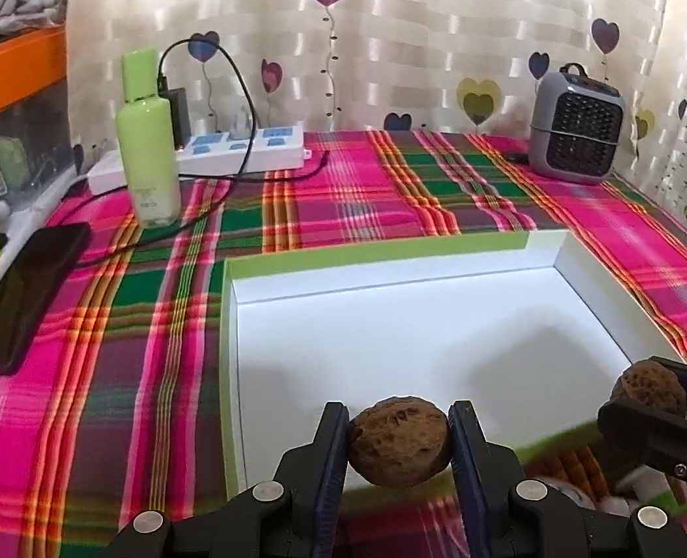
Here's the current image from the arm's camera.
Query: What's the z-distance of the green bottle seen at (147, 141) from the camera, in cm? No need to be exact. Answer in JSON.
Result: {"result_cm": 29}
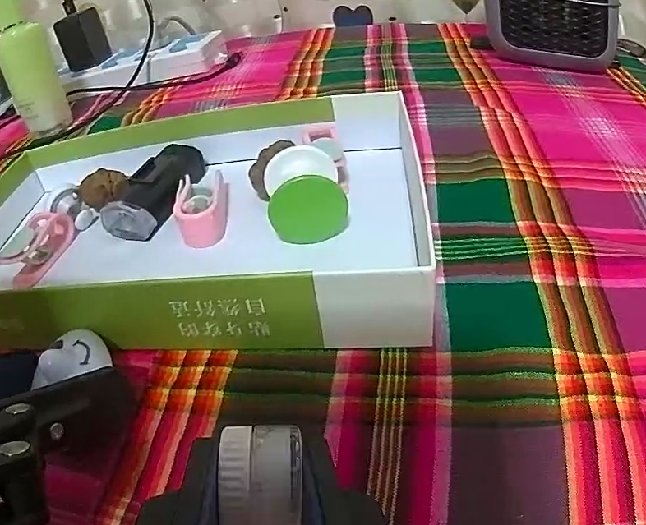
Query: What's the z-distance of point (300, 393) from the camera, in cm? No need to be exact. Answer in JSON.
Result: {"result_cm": 16}
